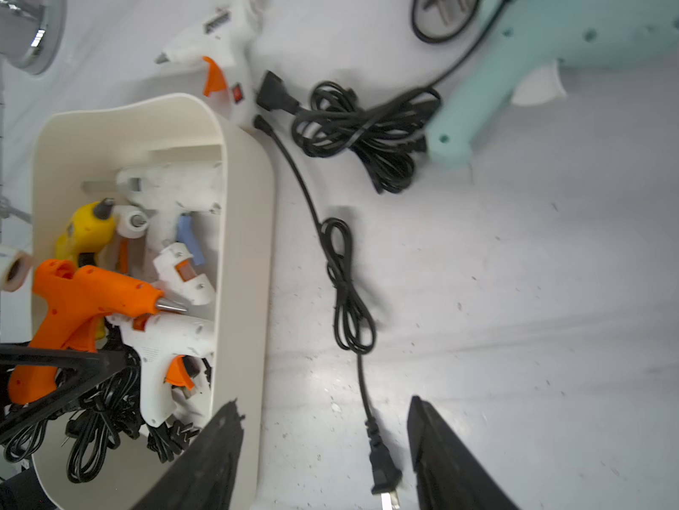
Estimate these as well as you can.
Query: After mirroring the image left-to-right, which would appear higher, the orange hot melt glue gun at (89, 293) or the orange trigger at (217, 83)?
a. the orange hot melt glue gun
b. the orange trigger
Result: b.
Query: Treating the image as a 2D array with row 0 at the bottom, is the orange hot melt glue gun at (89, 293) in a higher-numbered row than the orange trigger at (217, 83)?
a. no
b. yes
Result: a.
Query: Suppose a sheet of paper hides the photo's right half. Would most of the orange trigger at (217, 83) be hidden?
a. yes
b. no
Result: b.
